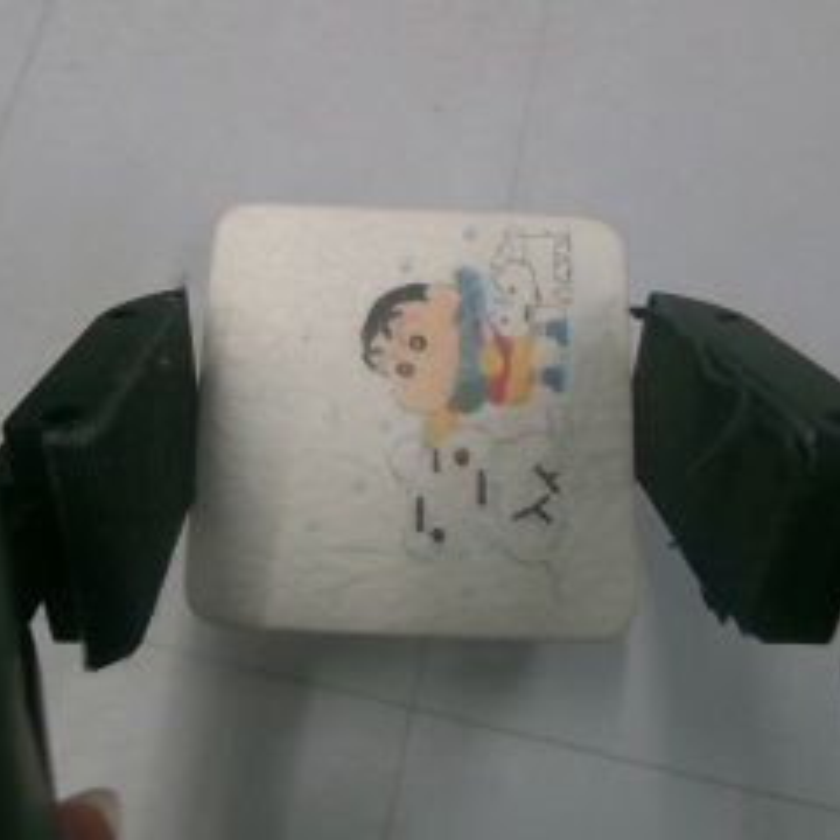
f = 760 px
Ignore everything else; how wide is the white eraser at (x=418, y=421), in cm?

around 6 cm

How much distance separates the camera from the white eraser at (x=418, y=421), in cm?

around 10 cm

